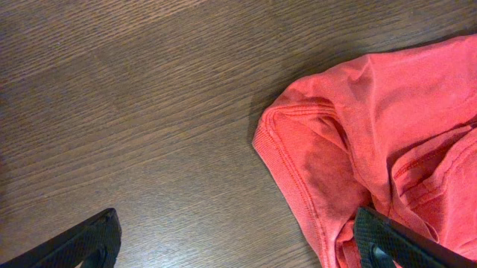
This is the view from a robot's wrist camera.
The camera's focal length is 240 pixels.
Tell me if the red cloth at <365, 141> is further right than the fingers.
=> yes
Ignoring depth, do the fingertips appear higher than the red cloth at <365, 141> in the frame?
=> No.
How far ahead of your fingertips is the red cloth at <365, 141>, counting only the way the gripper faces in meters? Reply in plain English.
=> Approx. 0.096m.
